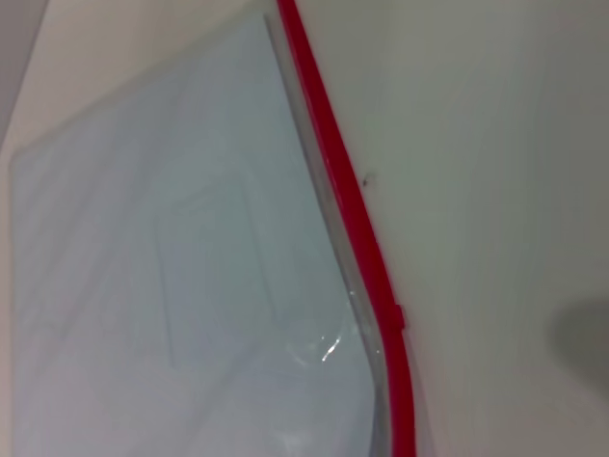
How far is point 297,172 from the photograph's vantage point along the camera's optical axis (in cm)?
29.4

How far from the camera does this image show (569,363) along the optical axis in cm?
20.5

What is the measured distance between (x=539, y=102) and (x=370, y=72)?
85mm

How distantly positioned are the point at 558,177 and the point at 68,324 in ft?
0.857

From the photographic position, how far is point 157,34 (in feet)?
1.287

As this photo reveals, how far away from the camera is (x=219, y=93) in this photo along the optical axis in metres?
0.343

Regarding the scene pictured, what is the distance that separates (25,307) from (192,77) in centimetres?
17.1

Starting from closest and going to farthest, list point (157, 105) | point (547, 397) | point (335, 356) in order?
1. point (547, 397)
2. point (335, 356)
3. point (157, 105)

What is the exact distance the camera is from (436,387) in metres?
0.222

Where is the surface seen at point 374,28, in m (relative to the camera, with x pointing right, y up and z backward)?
(0.036, 0.103, -0.305)

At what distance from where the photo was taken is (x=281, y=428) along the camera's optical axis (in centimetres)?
24.5

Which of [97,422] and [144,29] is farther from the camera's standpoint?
[144,29]

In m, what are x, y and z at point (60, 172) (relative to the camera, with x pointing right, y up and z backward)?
(-0.161, 0.037, -0.389)

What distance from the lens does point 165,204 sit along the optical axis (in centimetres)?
32.9

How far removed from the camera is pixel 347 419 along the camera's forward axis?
0.234 meters

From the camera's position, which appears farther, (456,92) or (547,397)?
(456,92)

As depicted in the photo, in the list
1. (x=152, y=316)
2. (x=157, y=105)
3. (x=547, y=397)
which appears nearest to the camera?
(x=547, y=397)

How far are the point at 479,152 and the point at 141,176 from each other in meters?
0.197

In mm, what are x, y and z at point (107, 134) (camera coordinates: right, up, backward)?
(-127, 61, -380)

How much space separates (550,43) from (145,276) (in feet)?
0.739

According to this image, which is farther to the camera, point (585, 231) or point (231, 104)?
point (231, 104)

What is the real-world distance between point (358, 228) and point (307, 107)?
3.17 inches

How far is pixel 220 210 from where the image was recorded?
30.9 centimetres
